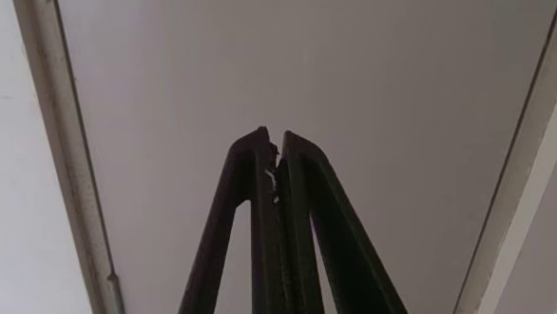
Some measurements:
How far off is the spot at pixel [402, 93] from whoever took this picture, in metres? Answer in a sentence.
The camera sees the spot at pixel [402, 93] at a depth of 0.699 m.
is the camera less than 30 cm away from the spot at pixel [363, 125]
No
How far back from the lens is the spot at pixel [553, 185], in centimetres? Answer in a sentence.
Looking through the camera, the spot at pixel [553, 185] is about 73.4 cm away.
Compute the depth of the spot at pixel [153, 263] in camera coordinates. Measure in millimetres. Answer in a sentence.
Seen from the camera, the spot at pixel [153, 263] lies at a depth of 871 mm.
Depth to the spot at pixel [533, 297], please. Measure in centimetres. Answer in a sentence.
In camera coordinates, the spot at pixel [533, 297] has a depth of 85.3 cm.
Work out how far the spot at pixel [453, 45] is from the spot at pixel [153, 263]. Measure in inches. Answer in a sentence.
Measured in 3D, the distance from the spot at pixel [453, 45] to the spot at pixel [153, 263] is 19.5 in.
